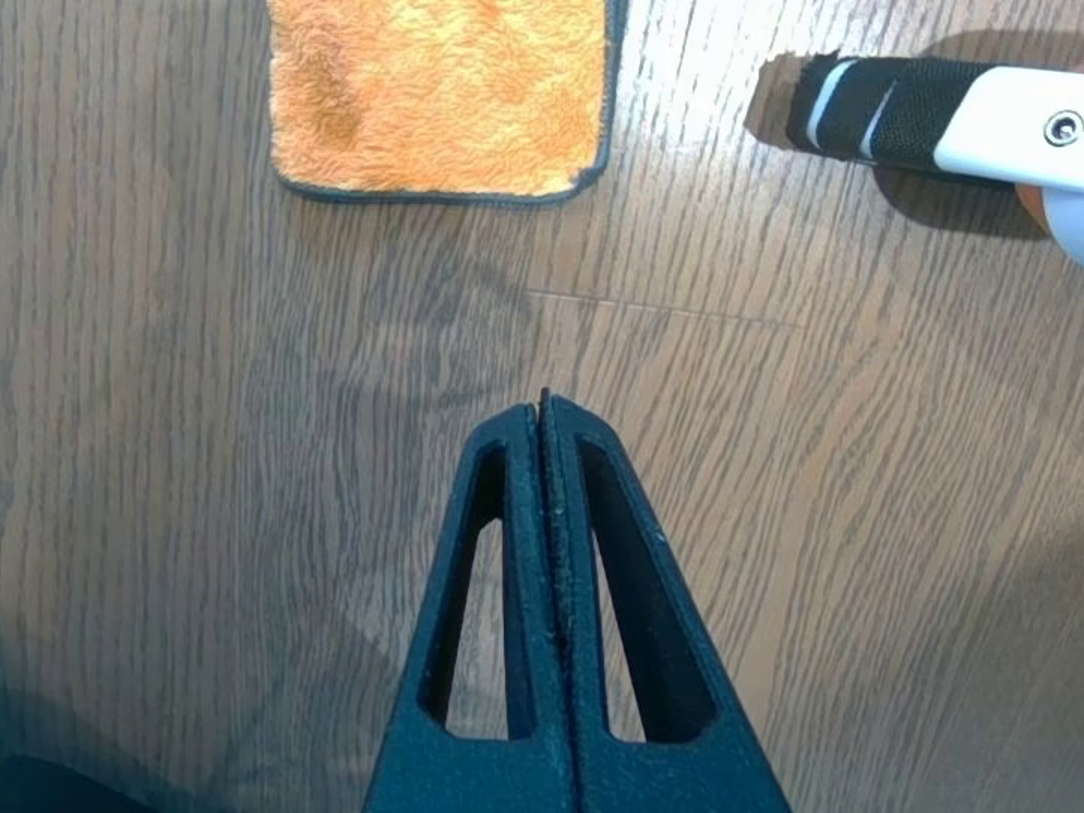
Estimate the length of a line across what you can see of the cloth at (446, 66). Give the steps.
Physical size ≈ 14.0 cm
Edge pixels: (270, 66), (616, 66)
Size in the image = 616 − 270 = 346 px
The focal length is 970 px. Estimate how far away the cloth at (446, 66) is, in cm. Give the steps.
Distance = focal length × physical size ÷ size in the image = 970 × 14.0 ÷ 346 = 39.2 cm
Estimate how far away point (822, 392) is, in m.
0.441
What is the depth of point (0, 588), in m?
0.499
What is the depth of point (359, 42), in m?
0.389
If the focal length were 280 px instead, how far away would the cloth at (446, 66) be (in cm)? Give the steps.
Distance = focal length × physical size ÷ size in the image = 280 × 14.0 ÷ 346 = 11.3 cm
